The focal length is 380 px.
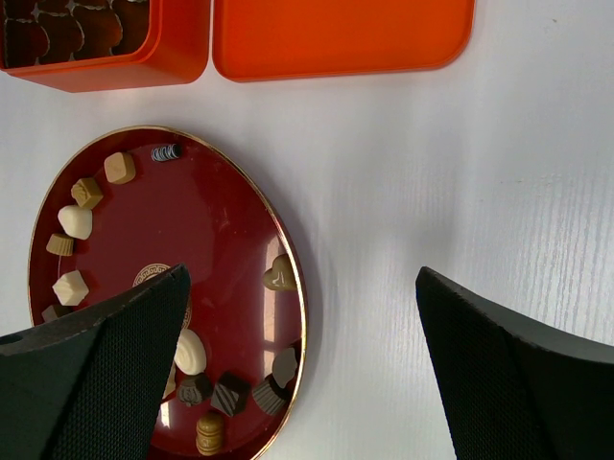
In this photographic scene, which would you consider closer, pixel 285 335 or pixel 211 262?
pixel 285 335

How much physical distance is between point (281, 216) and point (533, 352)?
22.5cm

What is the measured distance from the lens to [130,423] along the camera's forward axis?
10.1cm

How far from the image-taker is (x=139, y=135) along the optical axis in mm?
312

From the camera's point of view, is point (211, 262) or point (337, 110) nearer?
point (337, 110)

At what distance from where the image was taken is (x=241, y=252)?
29.7 centimetres

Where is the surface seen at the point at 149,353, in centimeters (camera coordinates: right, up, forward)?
(-4.8, -3.7, 11.2)

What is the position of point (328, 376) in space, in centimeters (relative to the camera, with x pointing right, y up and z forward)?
(1.5, -10.9, 27.8)

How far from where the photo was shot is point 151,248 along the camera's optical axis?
334 mm

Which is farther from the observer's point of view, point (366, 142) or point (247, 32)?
point (247, 32)

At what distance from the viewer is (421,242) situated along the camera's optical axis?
247 mm

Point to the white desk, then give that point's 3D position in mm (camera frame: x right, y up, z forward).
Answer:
(432, 193), at (80, 24, 242)

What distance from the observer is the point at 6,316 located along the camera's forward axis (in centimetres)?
43.2

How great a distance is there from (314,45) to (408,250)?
15.8 centimetres

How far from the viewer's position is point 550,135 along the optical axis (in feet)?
0.705

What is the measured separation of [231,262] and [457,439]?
0.726 ft

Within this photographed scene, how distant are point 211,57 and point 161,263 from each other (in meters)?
0.178

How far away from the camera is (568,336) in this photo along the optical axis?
3.15 inches
